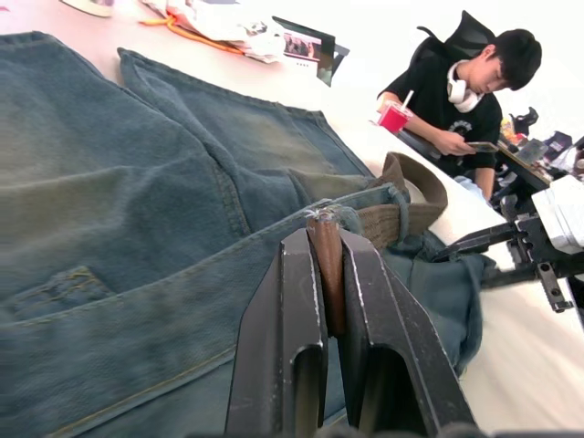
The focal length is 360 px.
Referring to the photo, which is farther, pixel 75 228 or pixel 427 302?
pixel 427 302

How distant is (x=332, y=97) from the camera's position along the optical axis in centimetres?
69.5

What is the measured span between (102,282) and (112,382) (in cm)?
4.4

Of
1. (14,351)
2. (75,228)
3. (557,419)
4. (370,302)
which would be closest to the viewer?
(370,302)

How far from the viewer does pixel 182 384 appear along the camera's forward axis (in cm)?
14.8

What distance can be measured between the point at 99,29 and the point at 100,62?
89 millimetres

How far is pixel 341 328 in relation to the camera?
7.2 centimetres

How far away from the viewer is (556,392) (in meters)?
0.269

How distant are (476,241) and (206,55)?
42.7cm

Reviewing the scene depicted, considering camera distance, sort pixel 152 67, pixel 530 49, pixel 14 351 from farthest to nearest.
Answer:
pixel 530 49 > pixel 152 67 > pixel 14 351

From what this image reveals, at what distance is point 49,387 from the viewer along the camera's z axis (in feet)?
0.405

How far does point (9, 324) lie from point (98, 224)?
0.203 ft

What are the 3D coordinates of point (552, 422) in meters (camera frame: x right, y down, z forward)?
(0.175, 0.137, 0.240)

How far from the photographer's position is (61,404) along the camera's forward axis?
0.122 m

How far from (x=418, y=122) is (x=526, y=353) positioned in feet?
3.655

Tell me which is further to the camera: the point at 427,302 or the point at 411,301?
the point at 427,302

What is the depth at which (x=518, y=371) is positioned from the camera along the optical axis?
267 mm

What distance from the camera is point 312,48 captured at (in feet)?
3.329

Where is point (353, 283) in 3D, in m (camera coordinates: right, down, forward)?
(0.012, 0.013, 0.071)

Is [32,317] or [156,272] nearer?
[32,317]

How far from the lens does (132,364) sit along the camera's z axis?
0.465 feet

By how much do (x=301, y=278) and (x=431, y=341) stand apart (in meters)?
0.026

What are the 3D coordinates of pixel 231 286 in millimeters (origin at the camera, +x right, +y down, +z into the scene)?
(-32, 35, 186)
